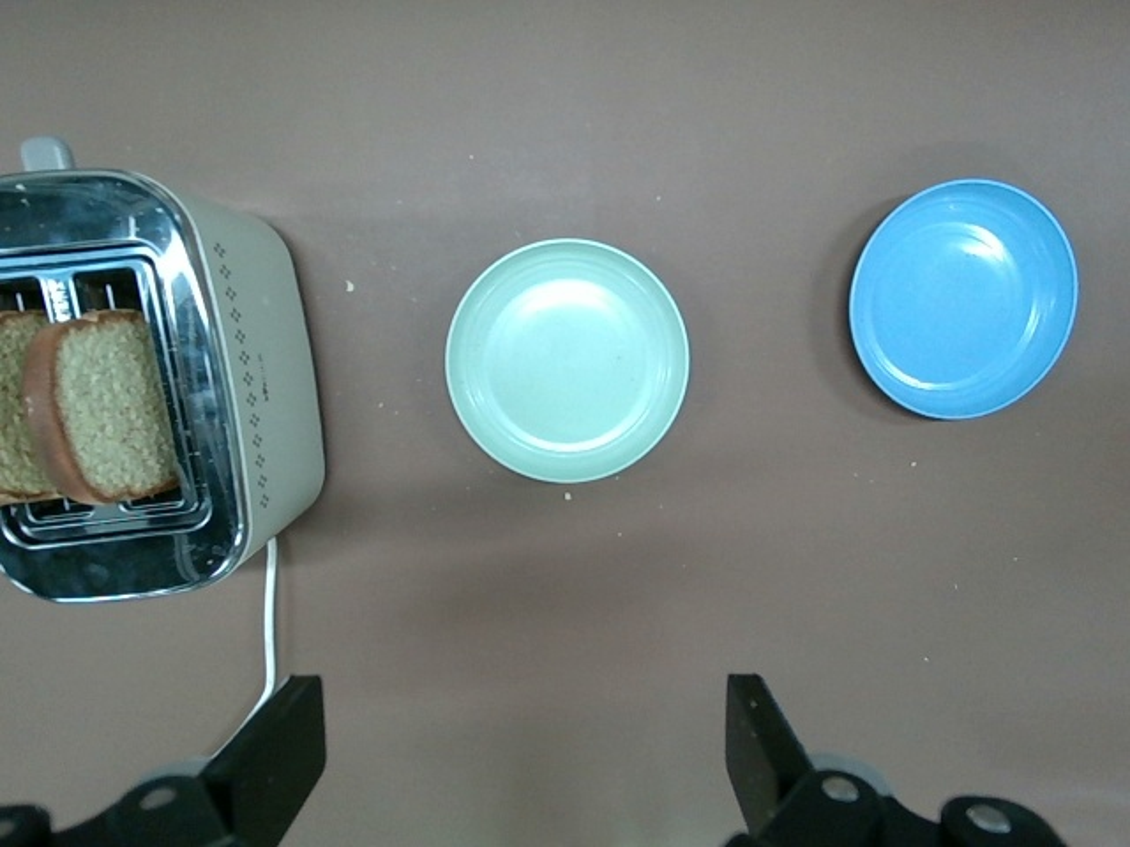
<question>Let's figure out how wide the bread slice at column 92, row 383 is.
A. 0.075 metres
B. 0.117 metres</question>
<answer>A</answer>
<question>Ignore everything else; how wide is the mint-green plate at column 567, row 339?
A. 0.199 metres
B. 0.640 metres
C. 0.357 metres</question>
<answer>A</answer>
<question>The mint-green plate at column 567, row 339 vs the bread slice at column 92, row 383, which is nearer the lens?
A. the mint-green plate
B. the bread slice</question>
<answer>B</answer>
